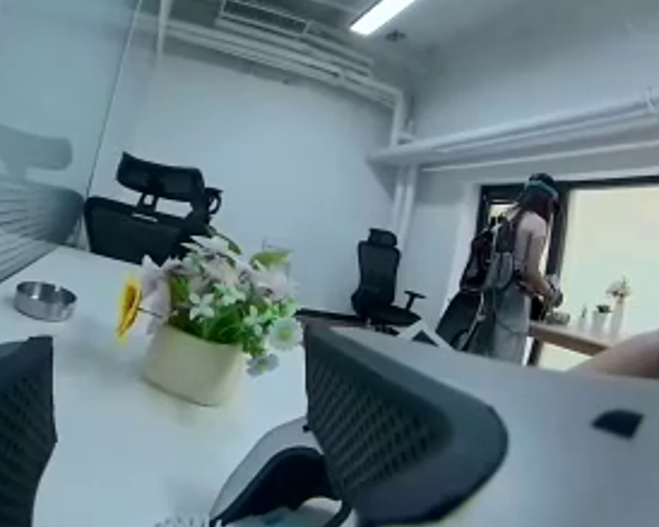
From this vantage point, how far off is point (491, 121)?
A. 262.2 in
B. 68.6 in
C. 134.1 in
C
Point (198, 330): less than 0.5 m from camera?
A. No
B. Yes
B
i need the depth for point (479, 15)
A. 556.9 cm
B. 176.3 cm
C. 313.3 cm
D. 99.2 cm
C
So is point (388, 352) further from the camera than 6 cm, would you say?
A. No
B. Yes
B
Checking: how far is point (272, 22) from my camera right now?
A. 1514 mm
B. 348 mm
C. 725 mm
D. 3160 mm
D
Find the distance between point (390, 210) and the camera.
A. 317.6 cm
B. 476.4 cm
B
